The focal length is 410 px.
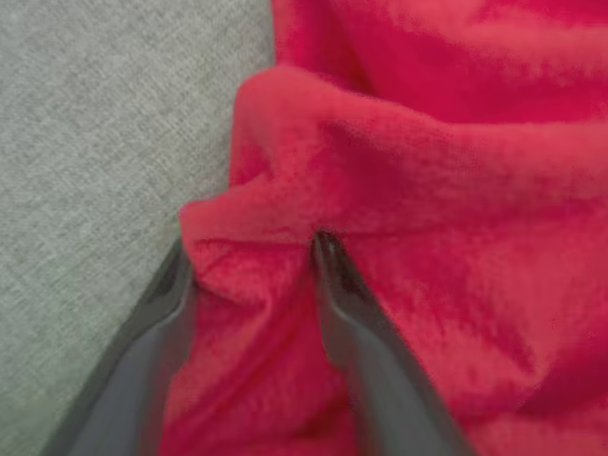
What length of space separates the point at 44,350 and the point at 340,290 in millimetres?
68

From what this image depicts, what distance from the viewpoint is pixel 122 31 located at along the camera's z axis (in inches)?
3.63

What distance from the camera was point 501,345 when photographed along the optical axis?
10.0 centimetres

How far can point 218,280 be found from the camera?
9.1cm

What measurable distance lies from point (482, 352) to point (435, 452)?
0.04 metres

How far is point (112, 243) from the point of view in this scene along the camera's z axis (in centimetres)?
8.9

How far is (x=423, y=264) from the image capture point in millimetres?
103

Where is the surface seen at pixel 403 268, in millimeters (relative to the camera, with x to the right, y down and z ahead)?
(23, 10, 103)

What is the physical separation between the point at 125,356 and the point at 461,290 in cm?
7.6

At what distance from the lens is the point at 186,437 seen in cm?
8.9

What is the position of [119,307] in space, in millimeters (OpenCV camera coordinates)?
(-43, 19, 89)

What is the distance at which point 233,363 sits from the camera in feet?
0.30

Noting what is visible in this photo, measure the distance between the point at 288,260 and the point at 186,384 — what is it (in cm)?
3.7

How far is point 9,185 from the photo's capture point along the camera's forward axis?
85 mm

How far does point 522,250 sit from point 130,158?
0.312 ft

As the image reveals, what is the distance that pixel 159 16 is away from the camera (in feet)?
0.31

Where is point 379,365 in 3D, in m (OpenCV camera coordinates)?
(0.013, 0.024, 0.074)

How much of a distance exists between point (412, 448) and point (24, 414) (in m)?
0.08
